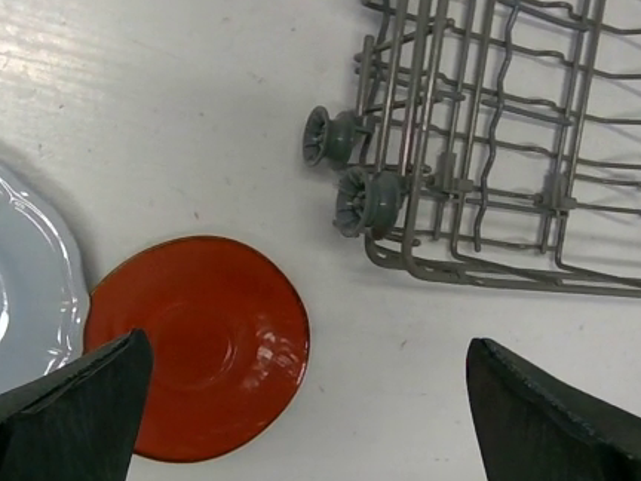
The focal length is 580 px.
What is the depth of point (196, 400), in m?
0.31
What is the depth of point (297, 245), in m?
0.33
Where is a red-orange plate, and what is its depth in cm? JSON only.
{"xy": [218, 311], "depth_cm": 30.3}
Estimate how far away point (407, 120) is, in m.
0.25
